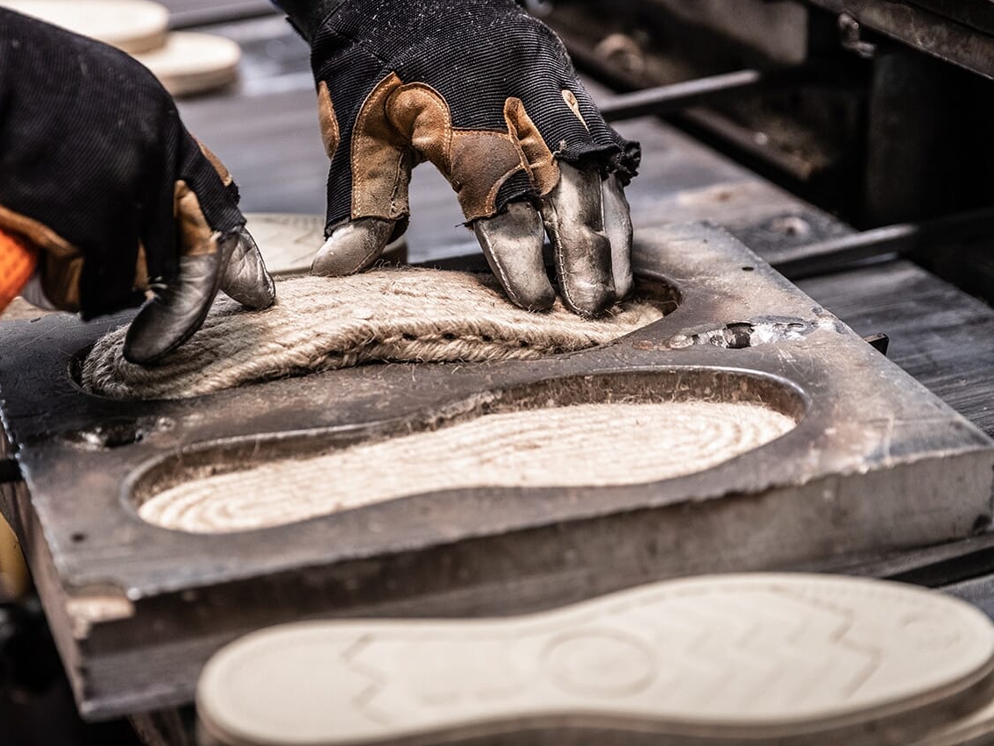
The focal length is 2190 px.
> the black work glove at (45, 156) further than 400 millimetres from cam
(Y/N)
Y
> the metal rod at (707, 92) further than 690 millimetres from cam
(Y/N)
Y
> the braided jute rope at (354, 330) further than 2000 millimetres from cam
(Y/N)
N
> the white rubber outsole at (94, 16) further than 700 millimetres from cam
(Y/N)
Y
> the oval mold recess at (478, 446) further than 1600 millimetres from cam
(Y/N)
N
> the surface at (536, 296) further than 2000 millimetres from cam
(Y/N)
N
